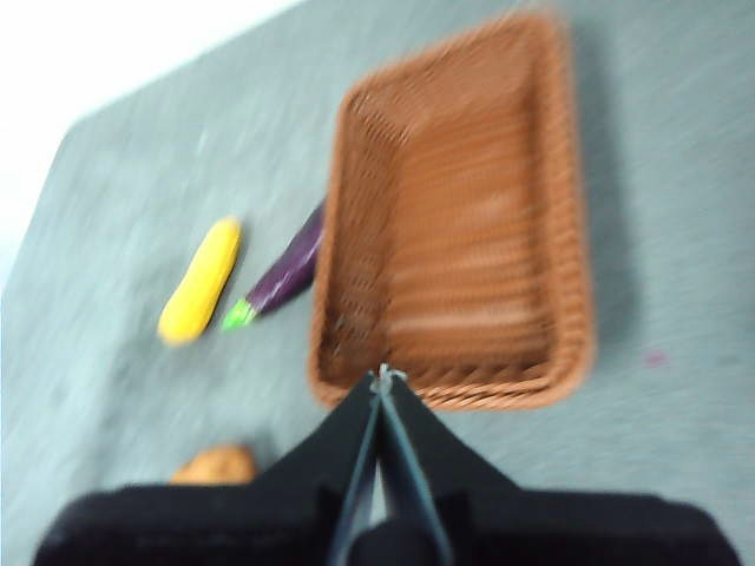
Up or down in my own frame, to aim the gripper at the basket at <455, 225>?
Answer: down
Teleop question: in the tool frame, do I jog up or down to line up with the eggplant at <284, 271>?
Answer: down
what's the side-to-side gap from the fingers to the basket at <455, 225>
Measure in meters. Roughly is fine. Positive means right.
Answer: 0.05
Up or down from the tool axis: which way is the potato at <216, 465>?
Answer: down
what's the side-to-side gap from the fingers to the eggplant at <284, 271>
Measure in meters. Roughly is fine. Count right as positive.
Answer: -0.09
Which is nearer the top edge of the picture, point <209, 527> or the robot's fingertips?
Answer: the robot's fingertips
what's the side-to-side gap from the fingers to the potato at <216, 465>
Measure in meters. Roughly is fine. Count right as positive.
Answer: -0.14
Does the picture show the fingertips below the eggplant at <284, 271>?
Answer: yes
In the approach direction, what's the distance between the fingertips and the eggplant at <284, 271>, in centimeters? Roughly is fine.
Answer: 35
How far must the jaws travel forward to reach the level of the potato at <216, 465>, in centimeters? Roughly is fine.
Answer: 24
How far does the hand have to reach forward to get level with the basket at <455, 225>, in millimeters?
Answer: 306
